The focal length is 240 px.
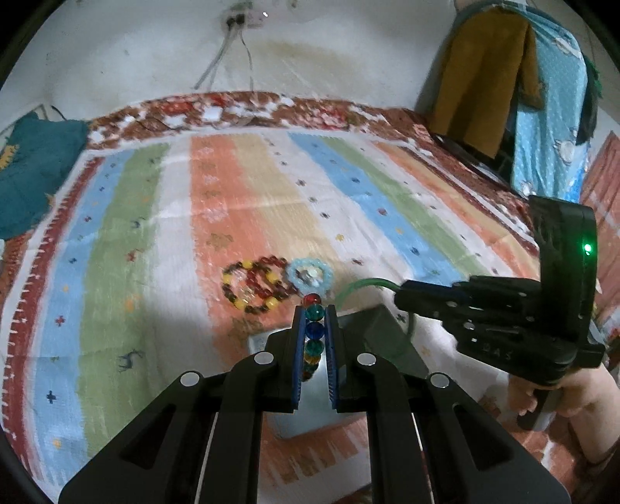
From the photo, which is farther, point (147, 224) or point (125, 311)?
point (147, 224)

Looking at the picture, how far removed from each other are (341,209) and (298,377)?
1.344 ft

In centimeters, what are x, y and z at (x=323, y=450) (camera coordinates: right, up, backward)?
(0.9, -18.0, -16.7)

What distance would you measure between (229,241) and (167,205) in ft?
0.523

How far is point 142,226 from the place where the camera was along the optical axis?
1.044 ft

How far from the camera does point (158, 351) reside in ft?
0.651

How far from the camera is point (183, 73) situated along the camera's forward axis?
65.2 cm

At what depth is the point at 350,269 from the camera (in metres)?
0.349

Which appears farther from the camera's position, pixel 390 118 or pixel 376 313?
pixel 390 118

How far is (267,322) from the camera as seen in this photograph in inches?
10.30

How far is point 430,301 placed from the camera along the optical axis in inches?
6.28

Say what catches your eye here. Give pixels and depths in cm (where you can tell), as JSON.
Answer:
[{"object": "striped bedspread", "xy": [128, 240], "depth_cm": 29.1}, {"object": "multicoloured bead bracelet", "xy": [313, 330]}, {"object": "bracelets", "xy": [256, 285]}]

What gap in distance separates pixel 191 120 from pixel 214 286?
2.378 ft

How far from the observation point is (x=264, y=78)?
82.2 centimetres

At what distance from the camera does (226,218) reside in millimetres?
375

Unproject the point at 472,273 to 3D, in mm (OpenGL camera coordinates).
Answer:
(319, -35, -403)

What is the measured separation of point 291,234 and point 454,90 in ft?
4.226

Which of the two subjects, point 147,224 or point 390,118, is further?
point 390,118
